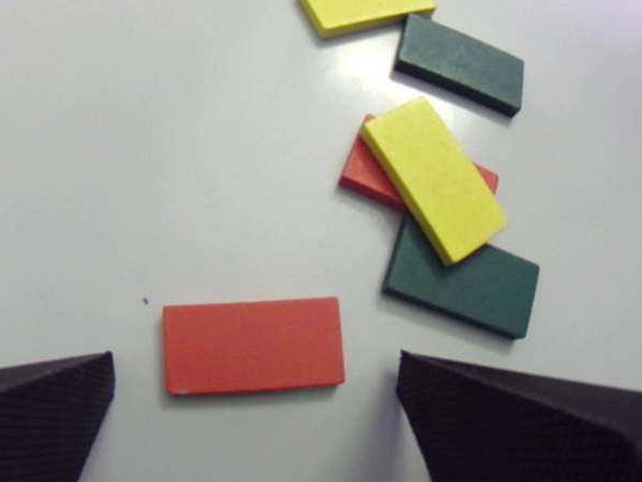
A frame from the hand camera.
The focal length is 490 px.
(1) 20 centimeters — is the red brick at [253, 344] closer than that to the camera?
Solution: Yes.
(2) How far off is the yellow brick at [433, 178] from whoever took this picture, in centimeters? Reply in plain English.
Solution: Measured from the camera, the yellow brick at [433, 178] is 12.2 centimeters away.
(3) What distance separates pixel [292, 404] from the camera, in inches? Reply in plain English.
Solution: Pixel [292, 404] lies at roughly 4.5 inches from the camera.
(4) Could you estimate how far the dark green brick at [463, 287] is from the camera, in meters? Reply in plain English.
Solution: Looking through the camera, the dark green brick at [463, 287] is about 0.123 meters away.
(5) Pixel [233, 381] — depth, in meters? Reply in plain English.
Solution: Along the camera's viewing axis, pixel [233, 381] is 0.108 meters out.
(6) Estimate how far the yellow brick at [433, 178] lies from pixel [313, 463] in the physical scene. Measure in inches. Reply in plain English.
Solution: From pixel [313, 463] to the yellow brick at [433, 178] it is 3.0 inches.
